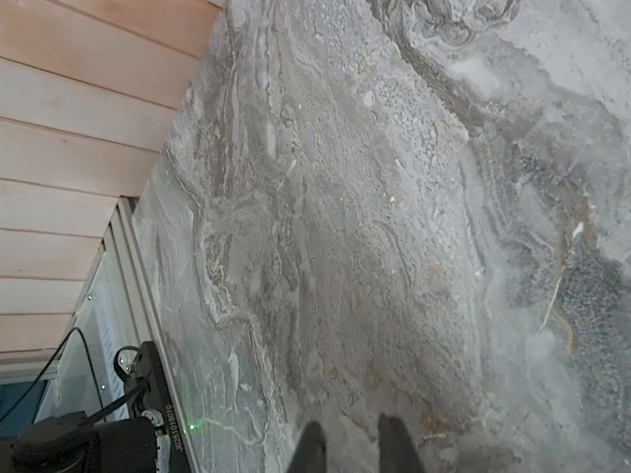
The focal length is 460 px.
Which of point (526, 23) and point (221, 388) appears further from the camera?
point (221, 388)

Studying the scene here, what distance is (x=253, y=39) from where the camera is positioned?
436 mm

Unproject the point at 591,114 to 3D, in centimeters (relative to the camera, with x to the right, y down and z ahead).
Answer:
(12.9, -5.3, 20.0)

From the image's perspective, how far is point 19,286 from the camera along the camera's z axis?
0.68 m

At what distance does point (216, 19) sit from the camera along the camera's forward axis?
525 millimetres

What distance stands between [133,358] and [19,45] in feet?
1.06

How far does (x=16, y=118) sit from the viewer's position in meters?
0.53

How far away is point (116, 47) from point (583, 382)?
52.3 centimetres

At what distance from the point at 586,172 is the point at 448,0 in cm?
13.2

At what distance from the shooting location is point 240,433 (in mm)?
396

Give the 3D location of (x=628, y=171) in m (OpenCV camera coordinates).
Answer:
(0.136, -0.026, 0.188)

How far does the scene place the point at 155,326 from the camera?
0.54 m

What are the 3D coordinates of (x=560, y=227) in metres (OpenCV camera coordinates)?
(0.116, -0.004, 0.209)

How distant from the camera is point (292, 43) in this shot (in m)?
0.39

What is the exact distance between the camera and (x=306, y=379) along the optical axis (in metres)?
0.34

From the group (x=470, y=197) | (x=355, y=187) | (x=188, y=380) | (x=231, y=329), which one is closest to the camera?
(x=470, y=197)

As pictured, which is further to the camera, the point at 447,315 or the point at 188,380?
the point at 188,380

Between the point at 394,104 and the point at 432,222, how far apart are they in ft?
0.26

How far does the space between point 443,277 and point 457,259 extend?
0.01 m

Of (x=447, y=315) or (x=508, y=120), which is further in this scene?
(x=447, y=315)

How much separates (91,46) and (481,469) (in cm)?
51.4

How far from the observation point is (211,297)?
45.2cm

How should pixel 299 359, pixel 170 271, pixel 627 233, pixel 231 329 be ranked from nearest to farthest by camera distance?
pixel 627 233 < pixel 299 359 < pixel 231 329 < pixel 170 271
